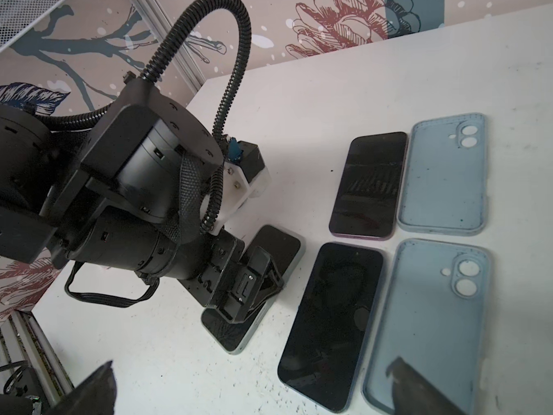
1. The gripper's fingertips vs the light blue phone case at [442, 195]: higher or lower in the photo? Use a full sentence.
In the photo, the gripper's fingertips appear lower than the light blue phone case at [442, 195].
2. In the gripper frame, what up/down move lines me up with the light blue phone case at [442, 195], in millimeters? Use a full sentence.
The up/down move of the end effector in its own frame that lines it up with the light blue phone case at [442, 195] is 21 mm down.
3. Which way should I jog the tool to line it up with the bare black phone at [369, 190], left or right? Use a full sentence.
Relative to the gripper, the bare black phone at [369, 190] is on the right.
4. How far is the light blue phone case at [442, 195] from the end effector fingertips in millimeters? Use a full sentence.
From the fingertips, the distance to the light blue phone case at [442, 195] comes to 292 mm.
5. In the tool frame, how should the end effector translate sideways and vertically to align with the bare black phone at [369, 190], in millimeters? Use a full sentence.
In gripper coordinates, pointing the fingers straight at the bare black phone at [369, 190] calls for a shift of 137 mm right and 31 mm down.
